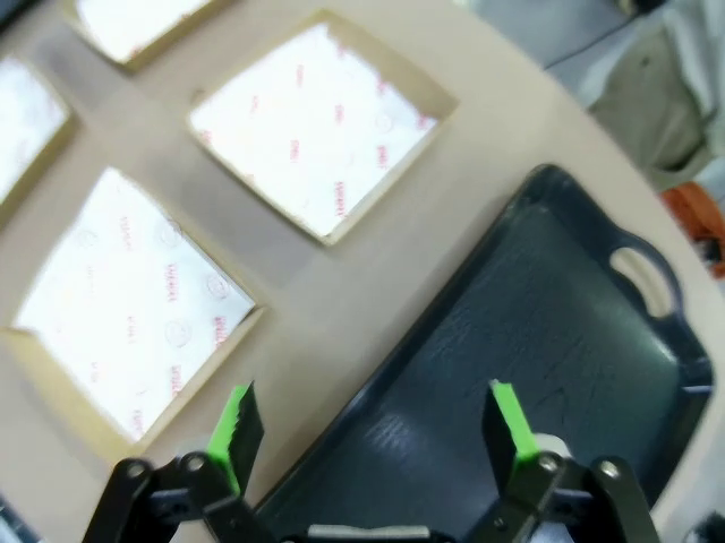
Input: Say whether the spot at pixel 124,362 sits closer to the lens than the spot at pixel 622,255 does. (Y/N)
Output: Y
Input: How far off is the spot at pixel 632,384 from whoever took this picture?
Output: 29.3cm
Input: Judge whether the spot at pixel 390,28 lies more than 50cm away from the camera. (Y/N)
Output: N
